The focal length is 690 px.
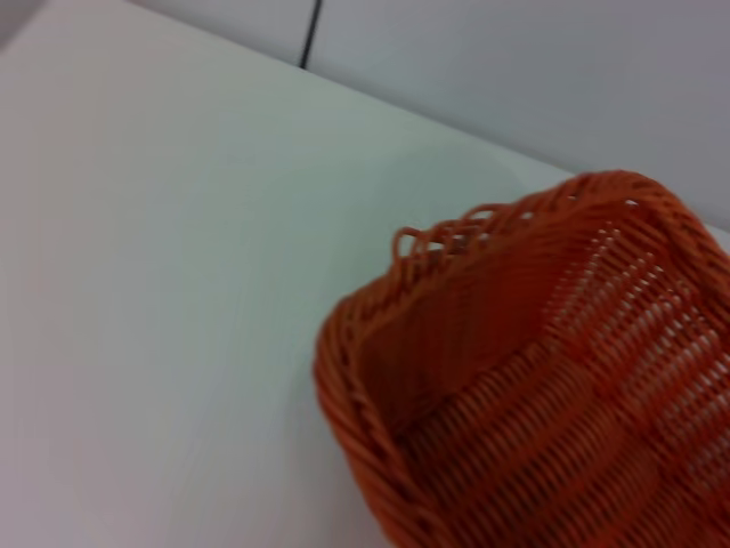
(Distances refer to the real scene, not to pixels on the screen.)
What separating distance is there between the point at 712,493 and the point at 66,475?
0.273 m

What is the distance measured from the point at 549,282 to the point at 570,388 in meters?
0.054

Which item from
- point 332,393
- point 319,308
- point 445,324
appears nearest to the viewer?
point 332,393

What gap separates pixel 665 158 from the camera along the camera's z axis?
428 mm

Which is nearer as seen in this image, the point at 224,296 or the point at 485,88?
the point at 224,296

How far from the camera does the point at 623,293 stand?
32.0cm

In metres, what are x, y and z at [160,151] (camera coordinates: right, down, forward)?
(-0.101, -0.064, 0.357)

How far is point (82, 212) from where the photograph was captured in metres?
0.325

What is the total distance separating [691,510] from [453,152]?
0.746ft

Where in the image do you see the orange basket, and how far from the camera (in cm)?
(536, 378), 32.8 cm

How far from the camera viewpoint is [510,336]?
324mm

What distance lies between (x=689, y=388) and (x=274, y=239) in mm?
205

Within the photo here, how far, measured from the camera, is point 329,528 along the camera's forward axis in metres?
0.280

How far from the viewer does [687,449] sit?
1.040 ft

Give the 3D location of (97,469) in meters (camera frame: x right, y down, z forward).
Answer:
(-0.099, 0.074, 0.267)

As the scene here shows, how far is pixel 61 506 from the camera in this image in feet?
0.844

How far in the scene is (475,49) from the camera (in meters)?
0.392

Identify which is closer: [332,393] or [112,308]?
[332,393]
